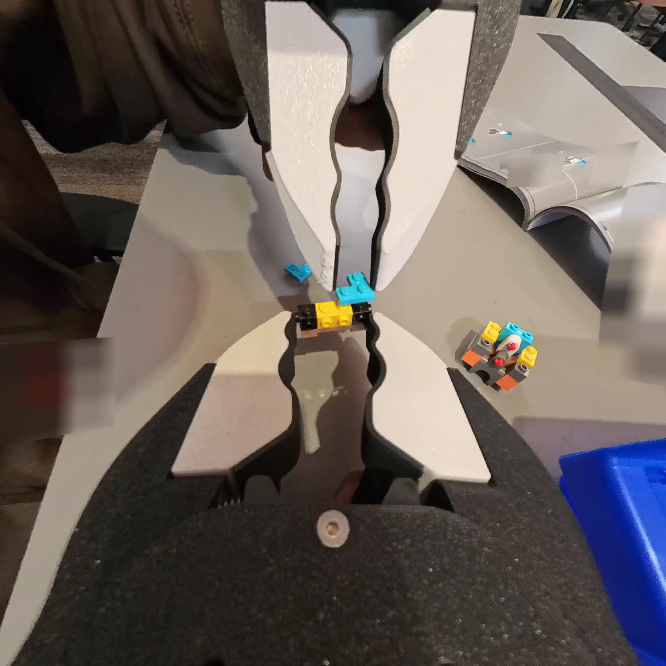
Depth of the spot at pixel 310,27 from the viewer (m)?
Estimated at 0.090 meters.
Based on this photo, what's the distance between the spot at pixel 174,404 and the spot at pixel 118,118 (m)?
Roughly 0.294 meters in a straight line.
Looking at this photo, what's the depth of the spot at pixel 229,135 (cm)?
Roughly 28.2 centimeters from the viewpoint.
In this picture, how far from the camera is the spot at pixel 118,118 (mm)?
Maybe 238 millimeters.
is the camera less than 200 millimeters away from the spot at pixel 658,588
yes
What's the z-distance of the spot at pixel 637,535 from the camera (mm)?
100 millimeters from the camera.
